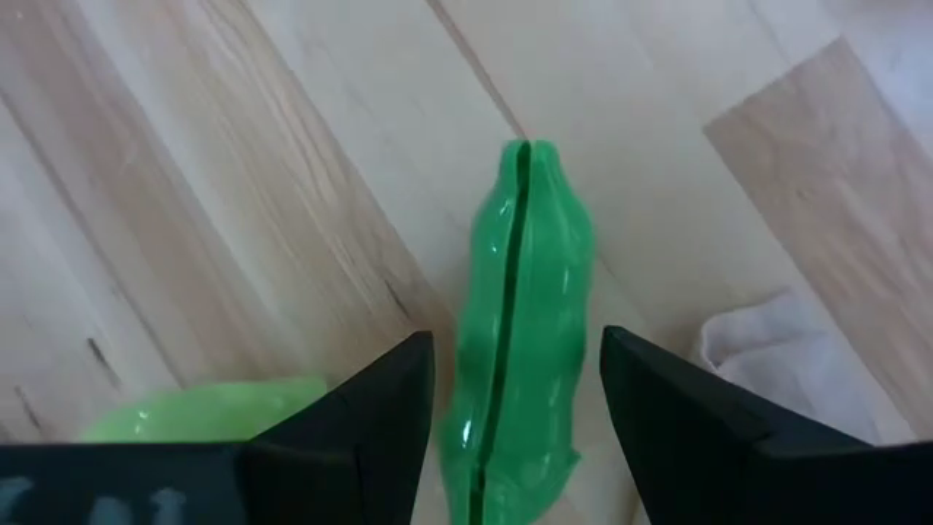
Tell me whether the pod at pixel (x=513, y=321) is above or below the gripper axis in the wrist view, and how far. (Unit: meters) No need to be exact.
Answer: up 0.01
